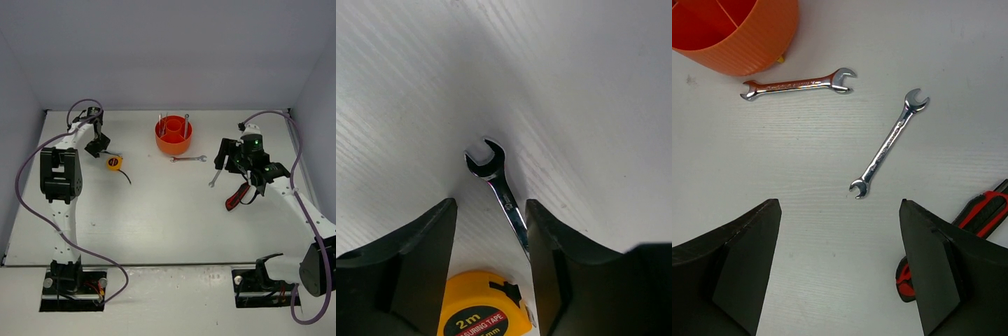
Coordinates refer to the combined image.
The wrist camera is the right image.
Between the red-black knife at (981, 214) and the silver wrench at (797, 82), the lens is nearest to the red-black knife.
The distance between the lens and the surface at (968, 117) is 11.1 in.
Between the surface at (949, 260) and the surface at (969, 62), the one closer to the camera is the surface at (949, 260).
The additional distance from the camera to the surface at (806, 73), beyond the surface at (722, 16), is 2.2 in.
